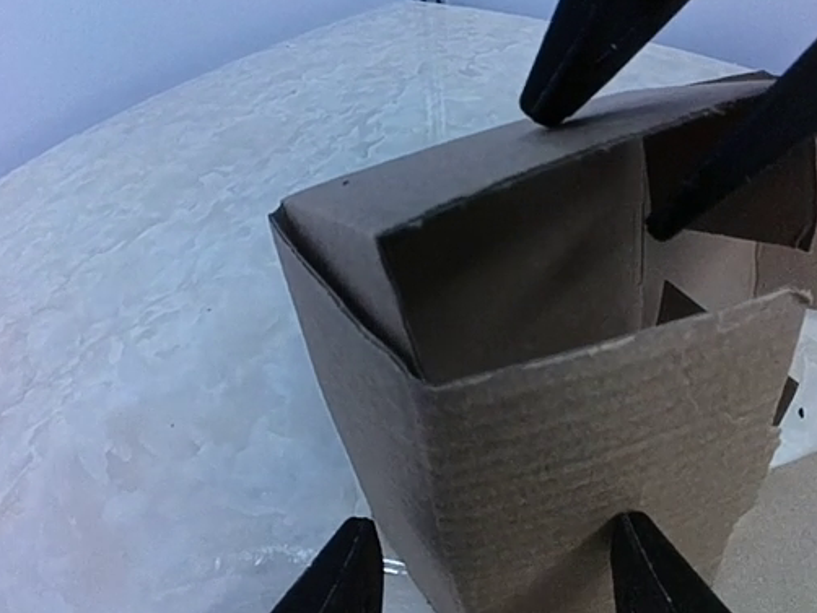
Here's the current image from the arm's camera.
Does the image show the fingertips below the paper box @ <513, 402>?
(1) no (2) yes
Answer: (2) yes
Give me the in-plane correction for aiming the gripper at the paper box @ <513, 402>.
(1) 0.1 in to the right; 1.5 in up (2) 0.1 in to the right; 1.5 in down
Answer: (1) 0.1 in to the right; 1.5 in up
